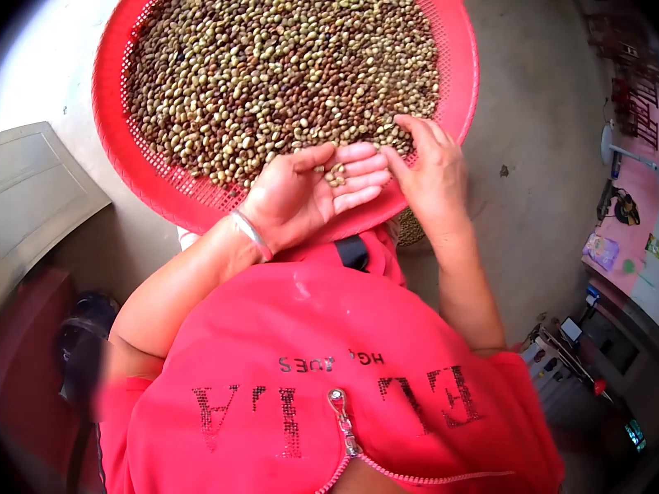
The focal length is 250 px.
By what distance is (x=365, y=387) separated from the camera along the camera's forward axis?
137 millimetres

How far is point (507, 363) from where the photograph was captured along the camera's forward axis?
7.28 inches

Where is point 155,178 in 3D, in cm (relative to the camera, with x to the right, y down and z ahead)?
(-20.3, -8.1, 23.6)

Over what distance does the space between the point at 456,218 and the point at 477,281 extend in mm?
81

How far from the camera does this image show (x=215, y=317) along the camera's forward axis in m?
0.170

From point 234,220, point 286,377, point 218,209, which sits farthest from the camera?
point 218,209

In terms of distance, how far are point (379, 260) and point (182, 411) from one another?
0.862 feet

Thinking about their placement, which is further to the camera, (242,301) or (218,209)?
(218,209)

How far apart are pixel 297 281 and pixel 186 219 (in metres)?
0.146

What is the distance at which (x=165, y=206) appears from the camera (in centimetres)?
23.1

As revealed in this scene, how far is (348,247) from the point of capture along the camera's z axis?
293 mm

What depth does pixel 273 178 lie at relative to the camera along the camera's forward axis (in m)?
0.217

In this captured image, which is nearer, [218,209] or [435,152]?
[435,152]

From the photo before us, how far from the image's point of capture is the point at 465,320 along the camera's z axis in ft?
0.872

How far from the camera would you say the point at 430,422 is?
124 mm

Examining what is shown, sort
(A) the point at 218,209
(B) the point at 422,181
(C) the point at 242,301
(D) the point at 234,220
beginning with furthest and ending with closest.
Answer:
(A) the point at 218,209 → (B) the point at 422,181 → (D) the point at 234,220 → (C) the point at 242,301

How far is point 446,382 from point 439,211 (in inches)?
6.70

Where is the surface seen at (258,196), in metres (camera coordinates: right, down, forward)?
(-0.064, -0.045, 0.217)

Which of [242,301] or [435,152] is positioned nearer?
[242,301]

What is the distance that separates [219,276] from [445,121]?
348 millimetres

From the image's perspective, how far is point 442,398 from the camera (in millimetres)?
137

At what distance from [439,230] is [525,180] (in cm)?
123.9

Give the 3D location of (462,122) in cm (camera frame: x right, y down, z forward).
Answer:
(18.0, -17.3, 28.0)
